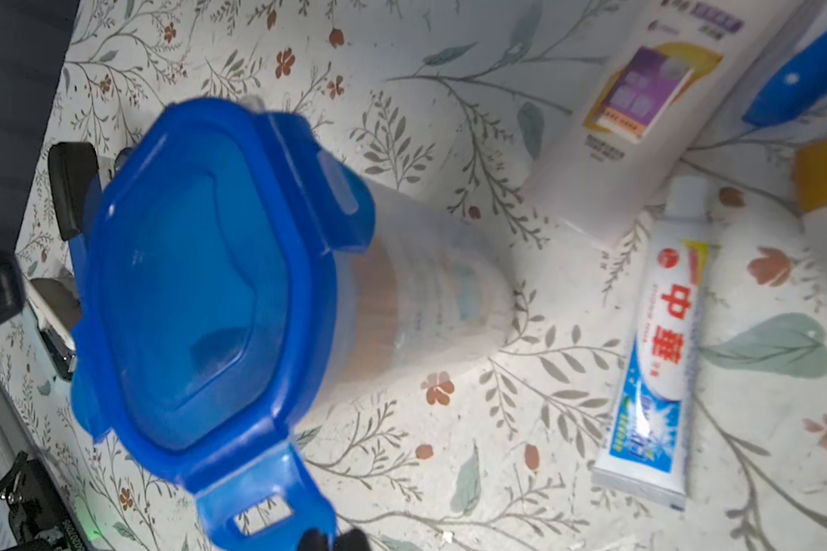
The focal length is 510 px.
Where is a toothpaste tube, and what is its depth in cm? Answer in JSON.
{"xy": [642, 462], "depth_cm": 18.0}
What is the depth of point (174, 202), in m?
0.118
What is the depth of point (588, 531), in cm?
19.7
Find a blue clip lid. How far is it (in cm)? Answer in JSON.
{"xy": [218, 225], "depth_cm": 11.1}
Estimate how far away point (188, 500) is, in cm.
34.0
